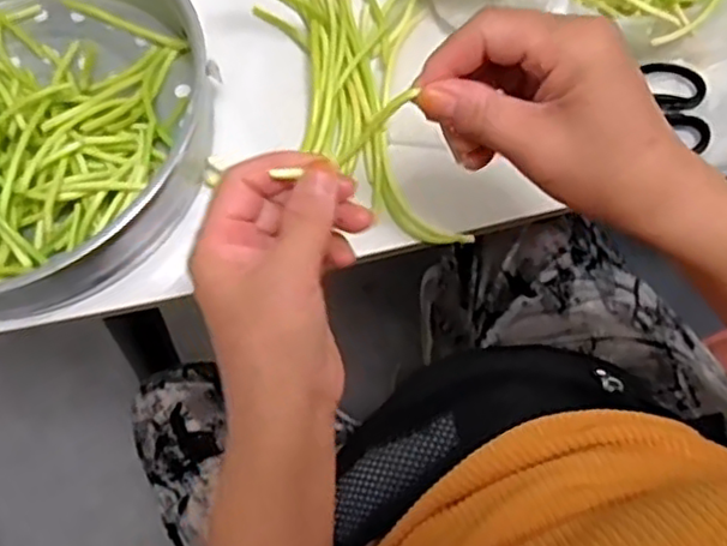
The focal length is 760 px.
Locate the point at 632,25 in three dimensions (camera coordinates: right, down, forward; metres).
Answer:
(0.168, -0.154, 0.463)

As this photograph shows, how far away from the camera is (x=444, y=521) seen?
38.6cm

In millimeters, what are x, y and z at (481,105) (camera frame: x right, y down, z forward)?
(48, -68, 304)

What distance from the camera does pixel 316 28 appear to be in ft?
1.659

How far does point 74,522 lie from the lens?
1192 mm

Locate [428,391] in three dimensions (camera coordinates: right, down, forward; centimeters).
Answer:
(4.2, 7.3, 47.6)

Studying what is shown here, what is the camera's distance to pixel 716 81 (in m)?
0.487

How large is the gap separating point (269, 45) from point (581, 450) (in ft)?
1.119

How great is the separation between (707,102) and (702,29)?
47mm

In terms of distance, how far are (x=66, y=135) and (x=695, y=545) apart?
0.407 metres

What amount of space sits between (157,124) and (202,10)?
0.334ft

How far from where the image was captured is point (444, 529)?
38.1 centimetres

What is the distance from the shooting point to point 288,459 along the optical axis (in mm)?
311

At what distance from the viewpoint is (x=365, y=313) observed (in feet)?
3.737

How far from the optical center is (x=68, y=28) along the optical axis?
0.545 meters

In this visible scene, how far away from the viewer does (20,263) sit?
46.7 centimetres

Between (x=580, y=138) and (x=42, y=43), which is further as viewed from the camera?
(x=42, y=43)

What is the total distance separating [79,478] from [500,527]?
1005 mm

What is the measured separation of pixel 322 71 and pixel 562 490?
11.73 inches
